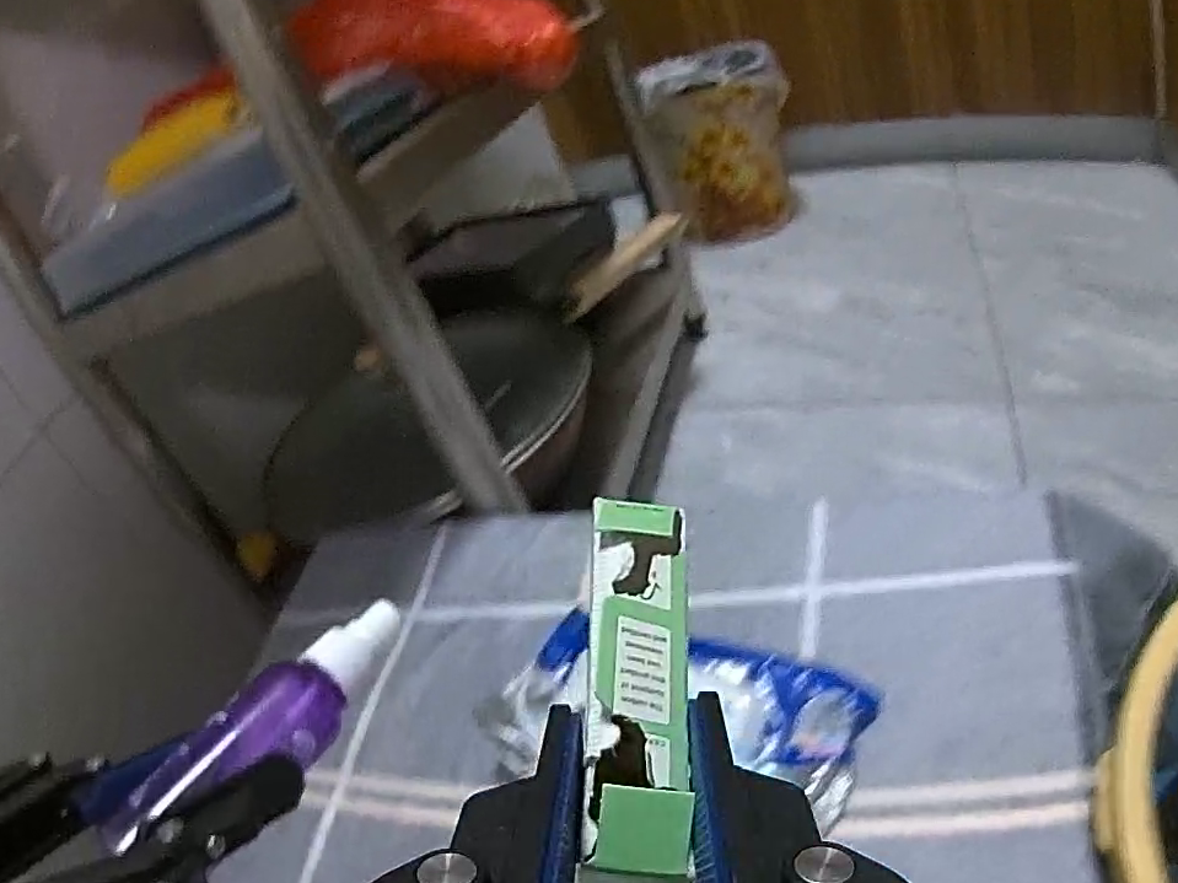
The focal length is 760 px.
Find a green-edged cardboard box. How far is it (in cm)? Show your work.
Pixel: (639, 735)
Opposite edges: (590, 686), (686, 688)
Span in the image = √((686 − 590)² + (688 − 686)²) = 96 px
Actual span ≈ 1.4 cm
Distance from the camera = focal length × actual span / span in the image = 760 × 1.4 / 96 = 11.1 cm
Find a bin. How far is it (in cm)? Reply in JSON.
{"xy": [714, 102], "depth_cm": 100.0}
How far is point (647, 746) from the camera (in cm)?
10.7
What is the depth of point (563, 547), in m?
0.464
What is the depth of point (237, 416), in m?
0.734
